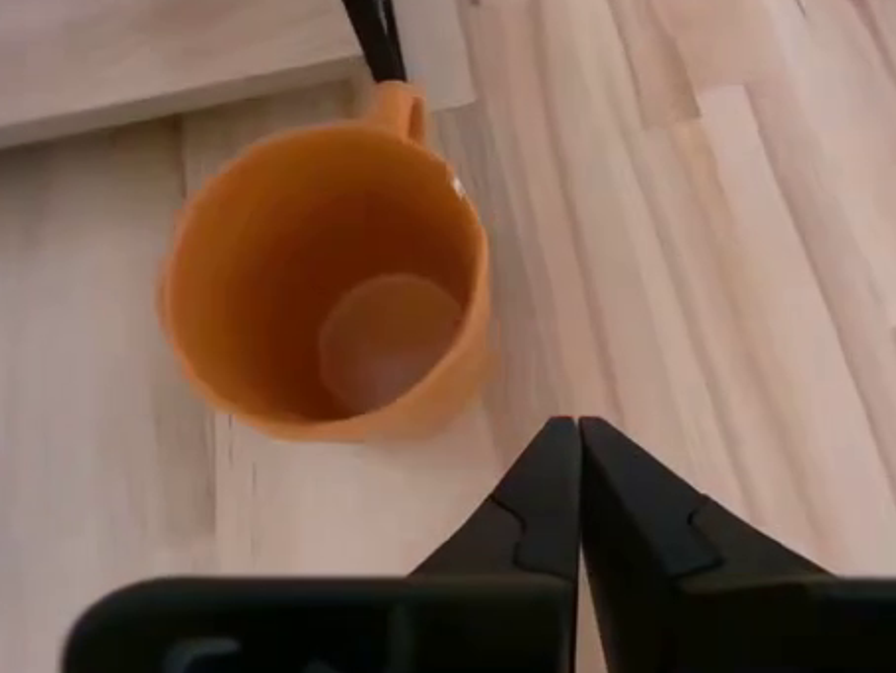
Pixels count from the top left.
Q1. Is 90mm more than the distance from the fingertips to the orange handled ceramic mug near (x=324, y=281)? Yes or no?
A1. No.

